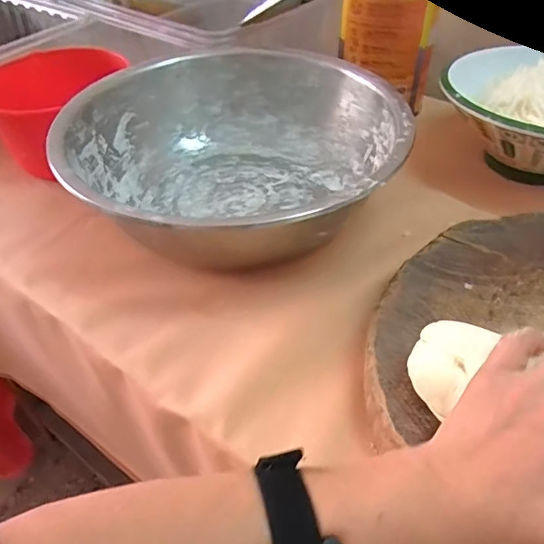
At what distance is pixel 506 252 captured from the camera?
0.427m

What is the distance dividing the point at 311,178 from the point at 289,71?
5.26 inches

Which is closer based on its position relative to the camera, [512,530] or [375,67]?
[512,530]

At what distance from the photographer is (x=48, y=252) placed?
0.511 meters

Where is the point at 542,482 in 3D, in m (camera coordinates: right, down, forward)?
(0.117, 0.091, 0.215)

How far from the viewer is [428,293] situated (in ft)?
1.304

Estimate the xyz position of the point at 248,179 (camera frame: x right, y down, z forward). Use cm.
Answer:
(-2.8, -10.9, 58.6)

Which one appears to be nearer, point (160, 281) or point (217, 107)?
point (160, 281)

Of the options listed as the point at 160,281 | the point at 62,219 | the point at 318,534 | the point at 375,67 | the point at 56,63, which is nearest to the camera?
the point at 318,534

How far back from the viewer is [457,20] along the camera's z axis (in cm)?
71.5

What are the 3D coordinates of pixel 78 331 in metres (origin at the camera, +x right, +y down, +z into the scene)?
(-0.168, 0.052, 0.431)

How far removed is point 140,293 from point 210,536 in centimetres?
29.1

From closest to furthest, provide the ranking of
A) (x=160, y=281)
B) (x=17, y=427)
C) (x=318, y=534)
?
(x=318, y=534) < (x=160, y=281) < (x=17, y=427)

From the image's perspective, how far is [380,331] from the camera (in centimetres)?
37.2

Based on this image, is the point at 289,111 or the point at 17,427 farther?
the point at 17,427

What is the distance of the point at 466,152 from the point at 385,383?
1.253 ft

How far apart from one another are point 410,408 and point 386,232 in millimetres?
222

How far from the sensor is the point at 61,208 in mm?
559

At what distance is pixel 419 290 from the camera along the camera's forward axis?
0.399m

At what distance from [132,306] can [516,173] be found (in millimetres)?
462

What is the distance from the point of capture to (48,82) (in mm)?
696

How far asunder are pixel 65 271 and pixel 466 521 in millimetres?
409

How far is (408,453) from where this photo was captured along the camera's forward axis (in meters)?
0.247
